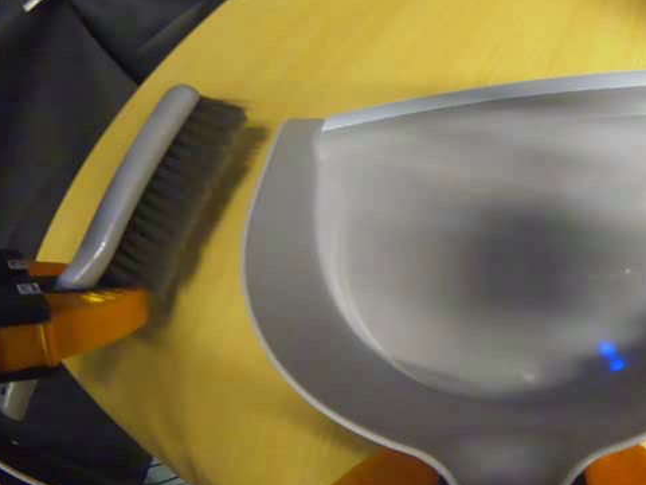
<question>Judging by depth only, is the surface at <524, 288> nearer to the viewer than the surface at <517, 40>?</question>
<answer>yes</answer>
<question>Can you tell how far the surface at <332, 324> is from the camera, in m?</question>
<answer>0.163</answer>
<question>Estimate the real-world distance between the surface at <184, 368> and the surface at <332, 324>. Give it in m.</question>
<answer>0.154</answer>
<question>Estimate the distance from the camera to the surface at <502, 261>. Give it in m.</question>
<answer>0.146</answer>
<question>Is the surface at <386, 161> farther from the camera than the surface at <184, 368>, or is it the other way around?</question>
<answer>surface at <184, 368></answer>
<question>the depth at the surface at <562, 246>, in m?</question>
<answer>0.135</answer>
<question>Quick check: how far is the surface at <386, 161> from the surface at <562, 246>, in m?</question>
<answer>0.085</answer>
